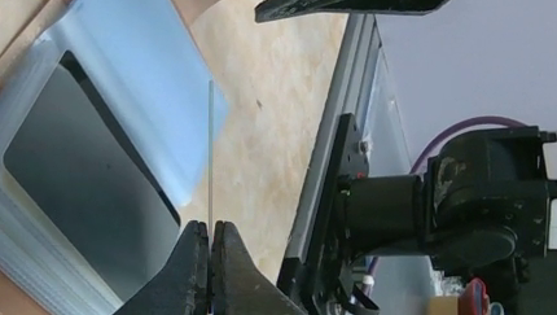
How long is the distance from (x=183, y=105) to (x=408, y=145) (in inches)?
23.86

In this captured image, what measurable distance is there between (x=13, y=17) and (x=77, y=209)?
0.211 feet

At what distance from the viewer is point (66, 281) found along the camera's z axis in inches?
6.12

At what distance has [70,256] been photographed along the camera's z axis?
0.503 ft

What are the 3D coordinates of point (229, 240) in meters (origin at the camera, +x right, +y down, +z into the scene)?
(-0.011, 0.019, 0.126)

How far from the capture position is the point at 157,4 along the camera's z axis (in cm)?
22.4

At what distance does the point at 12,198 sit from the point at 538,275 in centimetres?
531.3

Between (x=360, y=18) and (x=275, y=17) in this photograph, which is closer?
(x=275, y=17)

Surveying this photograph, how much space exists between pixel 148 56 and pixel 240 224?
0.122 metres

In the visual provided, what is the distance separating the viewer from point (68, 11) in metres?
0.179

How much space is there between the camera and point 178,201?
0.735 feet

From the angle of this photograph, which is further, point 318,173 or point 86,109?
point 318,173

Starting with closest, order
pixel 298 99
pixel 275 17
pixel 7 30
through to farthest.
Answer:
pixel 7 30 → pixel 275 17 → pixel 298 99

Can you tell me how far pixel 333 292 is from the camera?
0.407m

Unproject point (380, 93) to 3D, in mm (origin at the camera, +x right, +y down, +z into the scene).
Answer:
(113, -72, 656)

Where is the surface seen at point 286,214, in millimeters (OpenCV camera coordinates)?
(4, 38, 373)

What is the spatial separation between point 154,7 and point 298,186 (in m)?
0.205

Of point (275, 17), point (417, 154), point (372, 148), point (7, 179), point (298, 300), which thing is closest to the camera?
point (7, 179)

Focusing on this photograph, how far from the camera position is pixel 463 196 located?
0.381 metres

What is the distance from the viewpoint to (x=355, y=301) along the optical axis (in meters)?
0.431

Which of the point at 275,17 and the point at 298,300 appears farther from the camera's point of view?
the point at 298,300

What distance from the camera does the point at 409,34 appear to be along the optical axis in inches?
27.38

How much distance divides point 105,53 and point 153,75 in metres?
0.029
